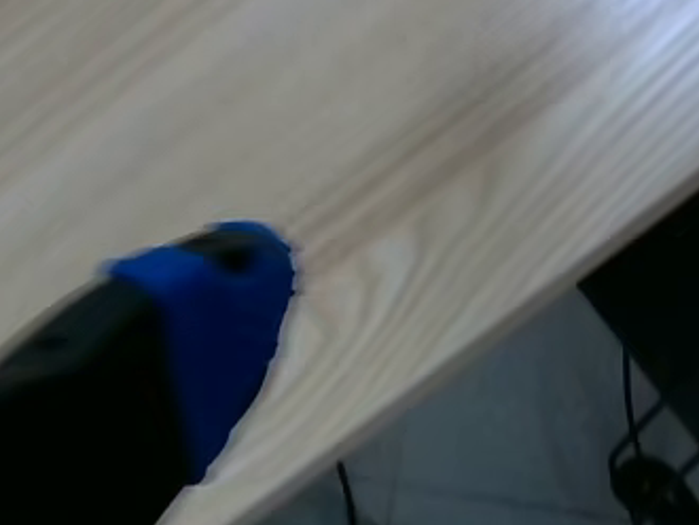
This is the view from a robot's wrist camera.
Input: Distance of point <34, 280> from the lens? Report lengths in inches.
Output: 10.1 in
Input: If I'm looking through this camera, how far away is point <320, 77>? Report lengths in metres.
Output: 0.235 m
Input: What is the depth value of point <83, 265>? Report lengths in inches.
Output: 9.9 in
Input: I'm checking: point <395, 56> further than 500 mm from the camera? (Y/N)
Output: N
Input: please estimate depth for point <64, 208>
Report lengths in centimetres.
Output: 25.7 cm
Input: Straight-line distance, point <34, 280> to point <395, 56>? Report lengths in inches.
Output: 4.8 in
